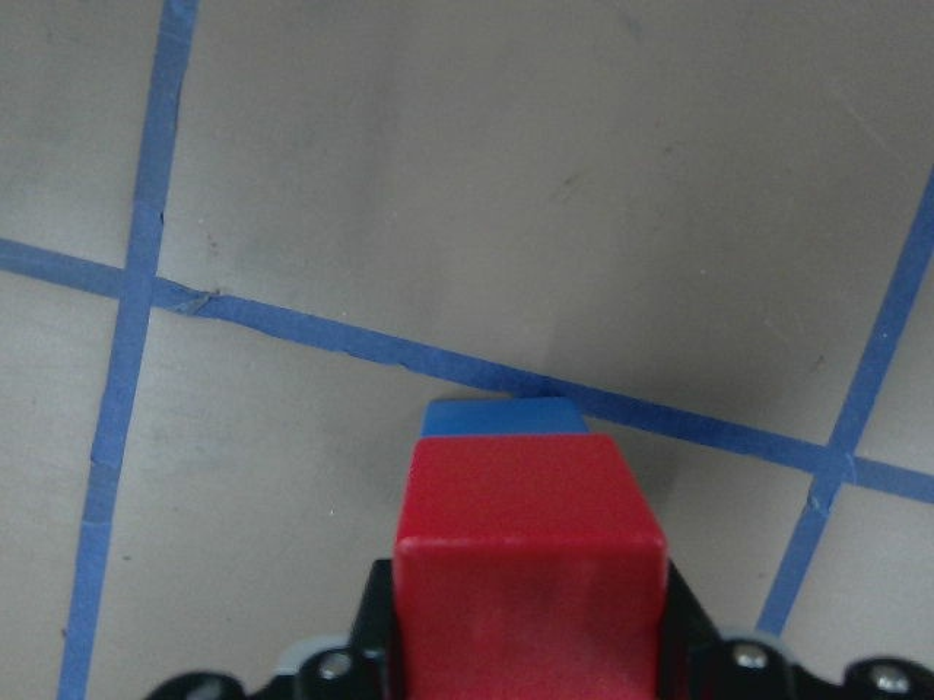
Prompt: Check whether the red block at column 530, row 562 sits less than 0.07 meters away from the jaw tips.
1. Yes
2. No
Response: 1

